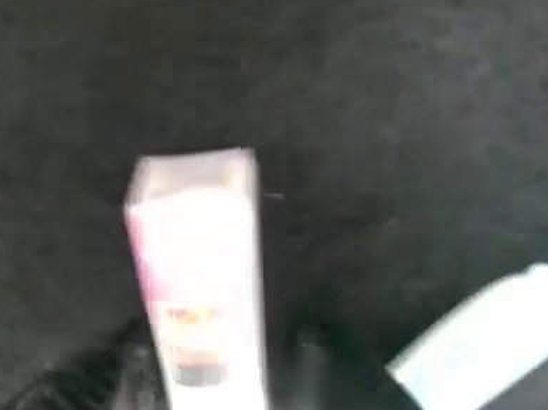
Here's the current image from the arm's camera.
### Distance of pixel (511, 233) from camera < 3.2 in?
nope

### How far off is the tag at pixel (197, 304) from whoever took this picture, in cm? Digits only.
12.1

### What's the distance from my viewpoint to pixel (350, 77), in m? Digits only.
0.109

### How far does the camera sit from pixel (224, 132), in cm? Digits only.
11.4

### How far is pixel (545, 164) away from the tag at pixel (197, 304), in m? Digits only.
0.068

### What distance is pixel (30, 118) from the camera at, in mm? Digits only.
111

